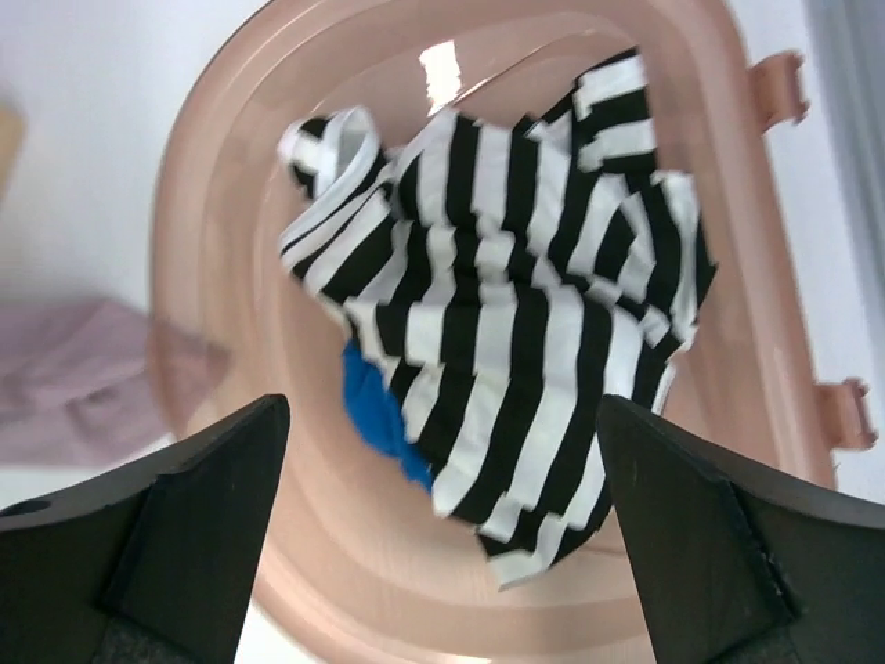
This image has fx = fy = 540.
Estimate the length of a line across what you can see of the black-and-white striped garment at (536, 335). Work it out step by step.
True size ≈ 27.5 cm
Endpoints: (441, 112), (608, 504)
Size in pixels = √((608 - 441)² + (504 - 112)²) = 426 px
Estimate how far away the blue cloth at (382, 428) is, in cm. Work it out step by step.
True size ≈ 10.2 cm
Endpoints: (344, 351), (407, 478)
Size in pixels = √((407 - 344)² + (478 - 351)²) = 142 px
Depth = focal length · true size / size in pixels = 540 · 10.2 / 142 = 38.8 cm
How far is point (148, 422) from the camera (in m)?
0.40
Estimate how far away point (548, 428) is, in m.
0.30
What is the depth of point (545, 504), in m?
0.31
